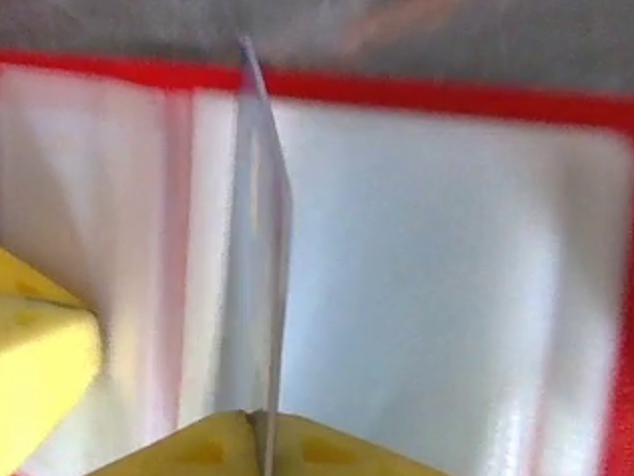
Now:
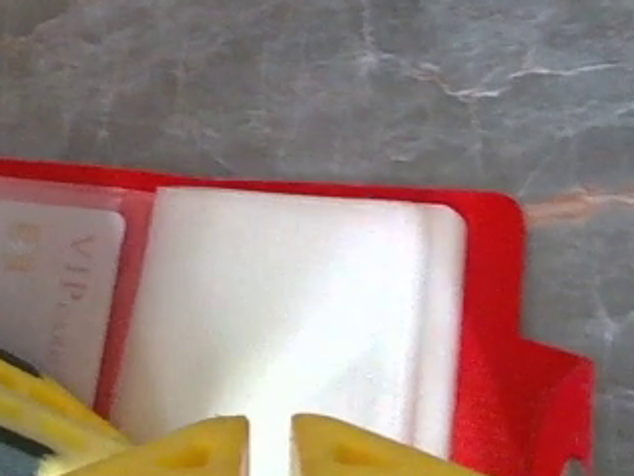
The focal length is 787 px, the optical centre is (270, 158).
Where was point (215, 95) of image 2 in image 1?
out of view
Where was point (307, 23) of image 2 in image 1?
out of view
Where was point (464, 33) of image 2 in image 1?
out of view
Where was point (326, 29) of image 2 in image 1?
out of view
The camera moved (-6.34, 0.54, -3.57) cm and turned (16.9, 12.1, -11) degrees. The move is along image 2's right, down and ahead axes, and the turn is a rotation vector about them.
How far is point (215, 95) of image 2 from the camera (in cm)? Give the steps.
Match in image 1: out of view, so can't triangulate
Depth by eye ≈ 20.2 cm
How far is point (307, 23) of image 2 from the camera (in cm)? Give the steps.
Match in image 1: out of view, so can't triangulate
Depth by eye ≈ 19.8 cm
